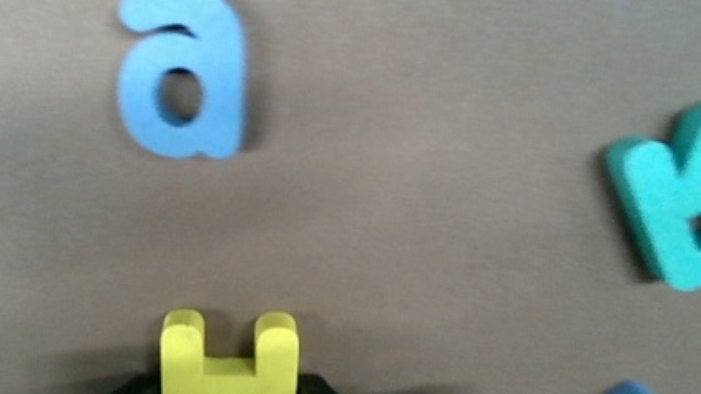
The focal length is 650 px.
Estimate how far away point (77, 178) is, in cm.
13.4
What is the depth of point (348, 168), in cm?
13.3
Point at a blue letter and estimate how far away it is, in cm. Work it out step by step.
Location: (208, 49)
Opposite edges: (120, 70), (243, 70)
Span in the image = 243 − 120 = 123 px
Physical span ≈ 2.3 cm
Depth = focal length × physical span / span in the image = 650 × 2.3 / 123 = 12.2 cm
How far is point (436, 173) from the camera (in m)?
0.13
